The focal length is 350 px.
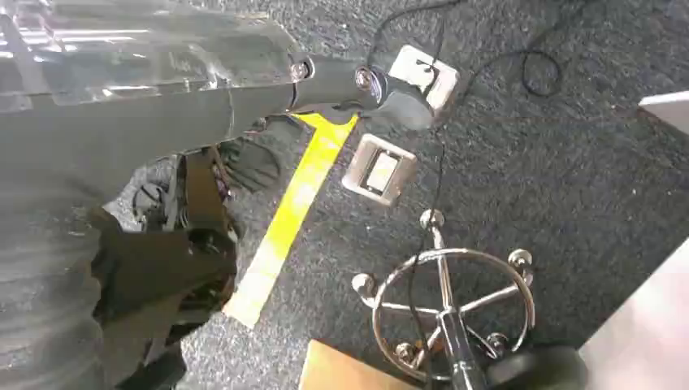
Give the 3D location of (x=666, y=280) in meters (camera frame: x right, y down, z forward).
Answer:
(0.521, 0.134, 0.564)

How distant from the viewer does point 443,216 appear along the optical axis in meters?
0.564

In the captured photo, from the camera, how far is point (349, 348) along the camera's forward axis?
632 mm

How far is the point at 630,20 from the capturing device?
0.474 m

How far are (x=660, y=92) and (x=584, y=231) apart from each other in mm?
228

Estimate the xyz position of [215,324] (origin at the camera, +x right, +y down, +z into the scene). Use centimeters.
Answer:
(-22.1, 22.0, 60.9)

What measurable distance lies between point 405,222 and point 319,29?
312mm

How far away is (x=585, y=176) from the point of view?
544 millimetres

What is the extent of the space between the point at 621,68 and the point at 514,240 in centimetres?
28.9

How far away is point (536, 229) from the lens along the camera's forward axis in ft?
1.884

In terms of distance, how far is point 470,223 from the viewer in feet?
1.866

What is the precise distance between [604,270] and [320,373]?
506mm

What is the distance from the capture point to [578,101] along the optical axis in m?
0.506

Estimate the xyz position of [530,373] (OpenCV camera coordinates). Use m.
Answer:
(0.264, 0.248, 0.494)

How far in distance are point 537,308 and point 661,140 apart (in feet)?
1.071

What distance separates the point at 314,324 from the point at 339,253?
142 mm

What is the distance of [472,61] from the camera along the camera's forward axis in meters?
0.488

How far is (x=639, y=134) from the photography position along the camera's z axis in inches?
20.59
